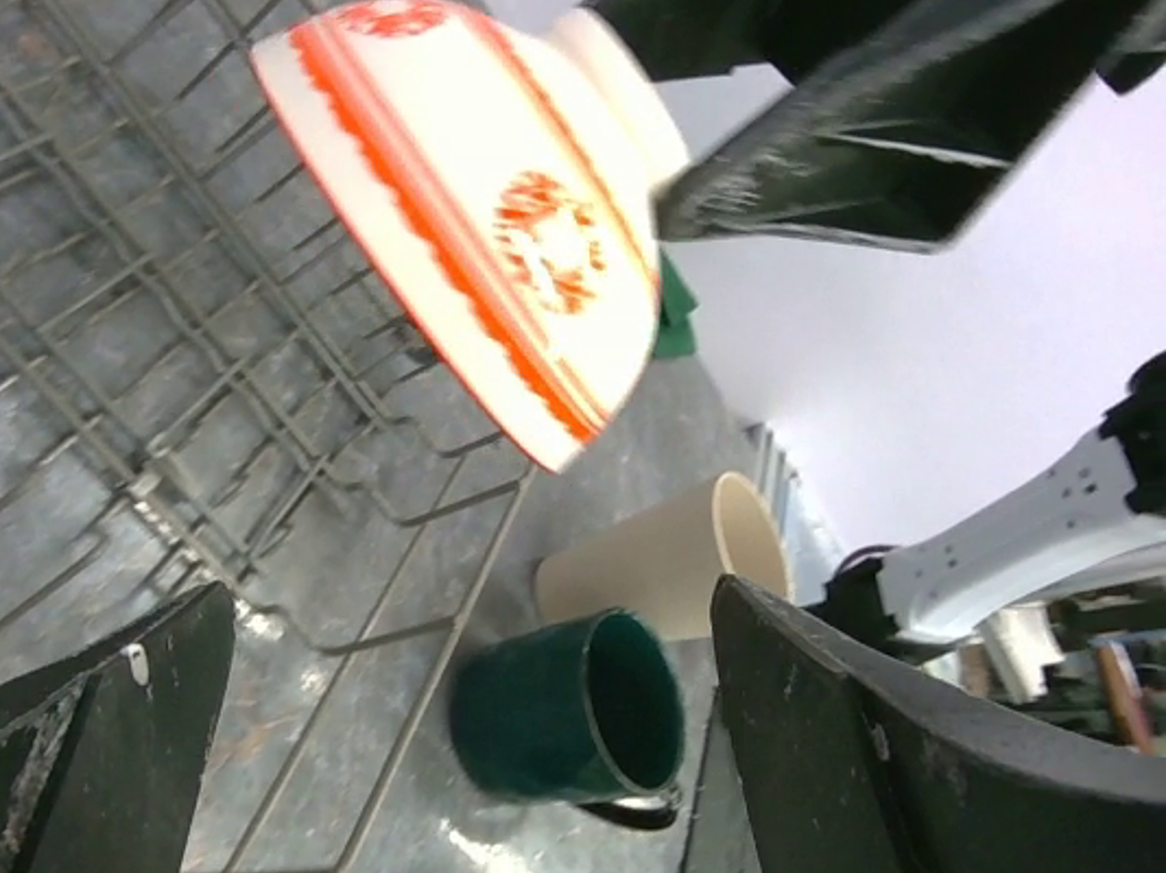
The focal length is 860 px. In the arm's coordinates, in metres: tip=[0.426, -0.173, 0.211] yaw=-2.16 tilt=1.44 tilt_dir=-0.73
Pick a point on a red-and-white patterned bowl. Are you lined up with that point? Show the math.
Red-and-white patterned bowl: pixel (490, 158)
Spot straight below the gripper: (21, 760)
Error right in the image ≈ -0.026 m (measured in the arm's xy plane; from this camera angle, the point appears right of the landing spot)
Error up in the image ≈ 0.063 m
Image right, in the arm's axes = (cos(yaw), sin(yaw)) = (cos(-2.16), sin(-2.16)) = (-0.556, -0.831)
Image up, in the arm's axes = (-sin(yaw), cos(yaw)) = (0.831, -0.556)
Move = error right · image right + error up · image up = -0.026 · (-0.556, -0.831) + 0.063 · (0.831, -0.556) = (0.067, -0.013) m
Goal = tip + move = (0.426, -0.173) + (0.067, -0.013) = (0.493, -0.186) m
Length of the move = √(0.067² + (-0.013)²) = 0.068 m
Lined up (within 0.02 m)? 0.068 ≥ 0.02, so no
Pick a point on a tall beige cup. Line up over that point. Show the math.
Tall beige cup: pixel (658, 561)
Spot straight below the gripper: (21, 760)
Error right in the image ≈ 0.266 m
Error up in the image ≈ 0.130 m
Image right, in the arm's axes = (cos(yaw), sin(yaw)) = (cos(-2.16), sin(-2.16)) = (-0.556, -0.831)
Image up, in the arm's axes = (-sin(yaw), cos(yaw)) = (0.831, -0.556)
Move = error right · image right + error up · image up = 0.266 · (-0.556, -0.831) + 0.130 · (0.831, -0.556) = (-0.040, -0.293) m
Goal = tip + move = (0.426, -0.173) + (-0.040, -0.293) = (0.386, -0.466) m
Length of the move = √((-0.040)² + (-0.293)²) = 0.296 m
Lined up before moving (within 0.02 m)? 0.296 ≥ 0.02, so no
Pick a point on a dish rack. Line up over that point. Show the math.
Dish rack: pixel (97, 367)
Spot straight below the gripper: (21, 760)
Error right in the image ≈ -0.009 m (measured in the arm's xy plane; from this camera angle, the point appears right of the landing spot)
Error up in the image ≈ 0.149 m
Image right, in the arm's axes = (cos(yaw), sin(yaw)) = (cos(-2.16), sin(-2.16)) = (-0.556, -0.831)
Image up, in the arm's axes = (-sin(yaw), cos(yaw)) = (0.831, -0.556)
Move = error right · image right + error up · image up = -0.009 · (-0.556, -0.831) + 0.149 · (0.831, -0.556) = (0.129, -0.075) m
Goal = tip + move = (0.426, -0.173) + (0.129, -0.075) = (0.555, -0.248) m
Length of the move = √(0.129² + (-0.075)²) = 0.149 m
Lined up before moving (within 0.02 m)? 0.149 ≥ 0.02, so no
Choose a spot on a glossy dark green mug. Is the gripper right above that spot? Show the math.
Glossy dark green mug: pixel (566, 714)
Spot straight below the gripper: (21, 760)
Error right in the image ≈ 0.202 m
Error up in the image ≈ 0.040 m
Image right, in the arm's axes = (cos(yaw), sin(yaw)) = (cos(-2.16), sin(-2.16)) = (-0.556, -0.831)
Image up, in the arm's axes = (-sin(yaw), cos(yaw)) = (0.831, -0.556)
Move = error right · image right + error up · image up = 0.202 · (-0.556, -0.831) + 0.040 · (0.831, -0.556) = (-0.079, -0.190) m
Goal = tip + move = (0.426, -0.173) + (-0.079, -0.190) = (0.347, -0.363) m
Length of the move = √((-0.079)² + (-0.190)²) = 0.206 m
Lined up (within 0.02 m)? 0.206 ≥ 0.02, so no
